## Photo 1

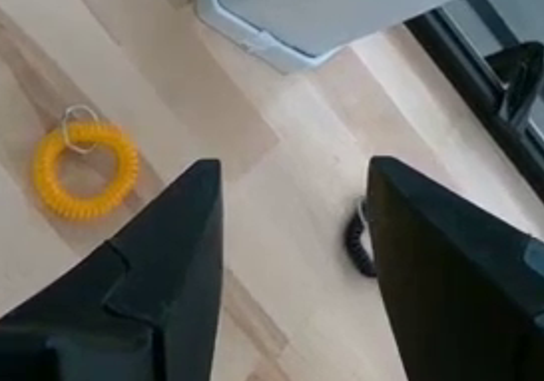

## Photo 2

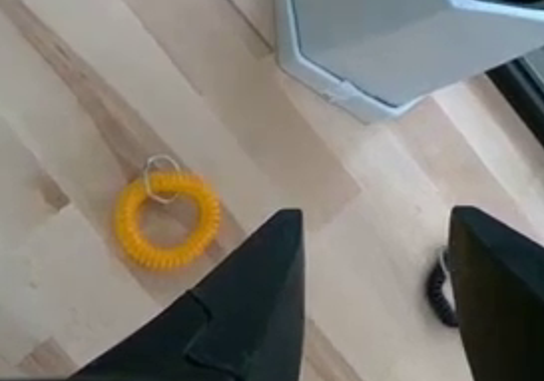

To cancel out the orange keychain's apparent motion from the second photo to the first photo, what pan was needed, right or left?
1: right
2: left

2: left

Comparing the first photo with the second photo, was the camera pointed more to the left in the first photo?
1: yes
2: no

2: no

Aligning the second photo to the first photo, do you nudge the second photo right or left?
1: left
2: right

1: left

